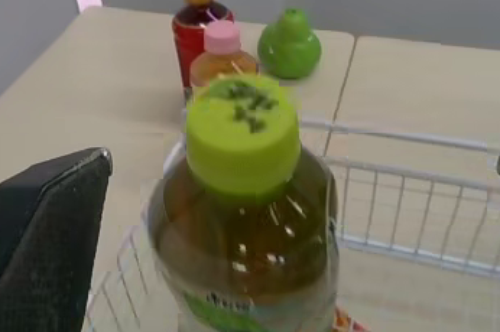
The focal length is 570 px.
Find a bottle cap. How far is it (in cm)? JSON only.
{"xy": [242, 123], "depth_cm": 14.6}
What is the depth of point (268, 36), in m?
0.642
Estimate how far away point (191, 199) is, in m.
0.159
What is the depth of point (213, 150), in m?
0.142
